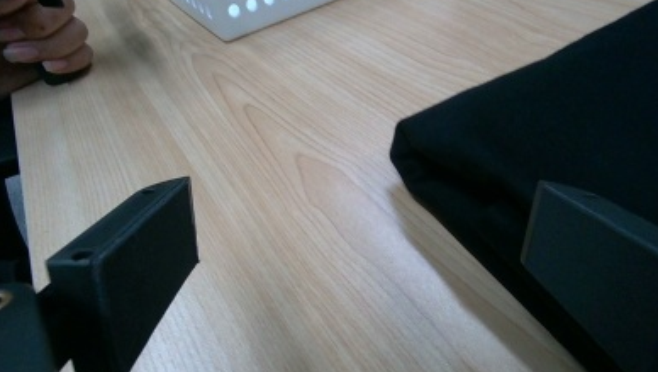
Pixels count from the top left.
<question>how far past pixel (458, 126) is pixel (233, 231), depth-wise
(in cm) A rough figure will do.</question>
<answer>Roughly 2 centimeters</answer>
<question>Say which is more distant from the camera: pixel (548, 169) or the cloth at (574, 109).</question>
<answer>The cloth at (574, 109)</answer>
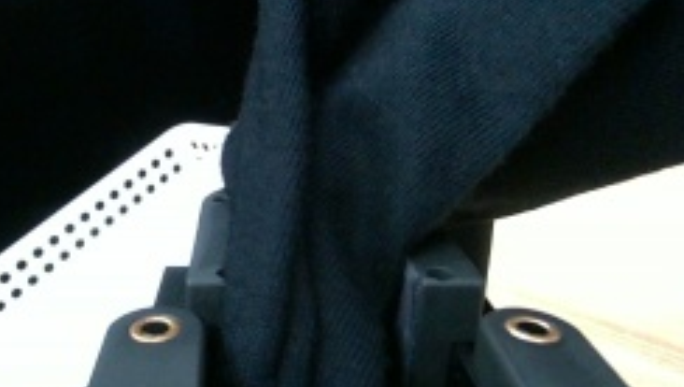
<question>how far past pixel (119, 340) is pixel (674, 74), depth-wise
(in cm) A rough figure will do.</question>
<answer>Roughly 2 centimeters</answer>
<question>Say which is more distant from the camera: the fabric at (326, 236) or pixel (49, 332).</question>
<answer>Pixel (49, 332)</answer>
